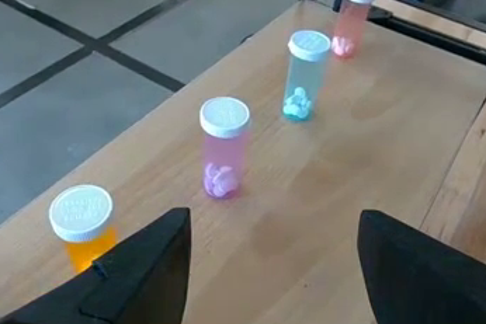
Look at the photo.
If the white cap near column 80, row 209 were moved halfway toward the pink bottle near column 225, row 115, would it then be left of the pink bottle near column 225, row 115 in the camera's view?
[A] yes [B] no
A

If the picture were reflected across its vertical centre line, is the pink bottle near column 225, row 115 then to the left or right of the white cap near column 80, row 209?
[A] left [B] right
A

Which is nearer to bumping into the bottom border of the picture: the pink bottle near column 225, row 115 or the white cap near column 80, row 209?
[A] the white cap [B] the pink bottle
A

